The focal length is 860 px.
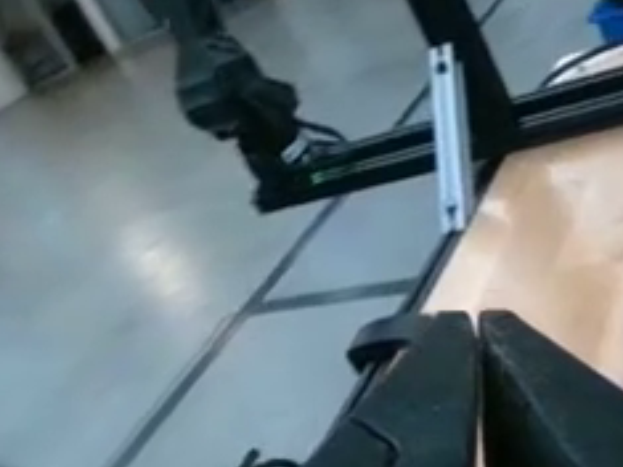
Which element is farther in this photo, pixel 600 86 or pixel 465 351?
pixel 600 86

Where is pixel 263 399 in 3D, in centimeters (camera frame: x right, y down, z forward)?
(-11.7, 42.5, 223.6)

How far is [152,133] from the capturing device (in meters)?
5.55

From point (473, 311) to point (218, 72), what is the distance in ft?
1.20

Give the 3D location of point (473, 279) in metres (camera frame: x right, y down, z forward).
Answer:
(0.109, 0.031, 0.568)

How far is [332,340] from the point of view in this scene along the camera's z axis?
7.609 ft

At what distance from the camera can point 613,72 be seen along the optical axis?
2.228 feet

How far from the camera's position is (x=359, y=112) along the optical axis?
347.5cm

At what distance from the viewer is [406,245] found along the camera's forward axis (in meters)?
2.60

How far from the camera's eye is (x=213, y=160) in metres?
4.53

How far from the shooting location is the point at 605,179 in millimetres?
591

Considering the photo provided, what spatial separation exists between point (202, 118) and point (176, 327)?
2.19 m

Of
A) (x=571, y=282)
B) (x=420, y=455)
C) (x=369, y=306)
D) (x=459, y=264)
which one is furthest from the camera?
(x=369, y=306)

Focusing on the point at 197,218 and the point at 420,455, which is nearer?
the point at 420,455

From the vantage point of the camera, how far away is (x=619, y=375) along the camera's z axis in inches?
16.48

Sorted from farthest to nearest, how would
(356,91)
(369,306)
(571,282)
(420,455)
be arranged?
(356,91), (369,306), (571,282), (420,455)

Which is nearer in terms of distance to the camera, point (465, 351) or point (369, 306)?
point (465, 351)

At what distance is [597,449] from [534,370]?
18mm

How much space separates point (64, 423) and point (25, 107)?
11.742 ft

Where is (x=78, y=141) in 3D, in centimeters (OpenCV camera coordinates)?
(-147.4, -58.9, 556.7)

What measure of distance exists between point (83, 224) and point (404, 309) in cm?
421.8

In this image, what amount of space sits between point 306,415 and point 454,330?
2024mm

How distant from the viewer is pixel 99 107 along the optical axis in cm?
543.6
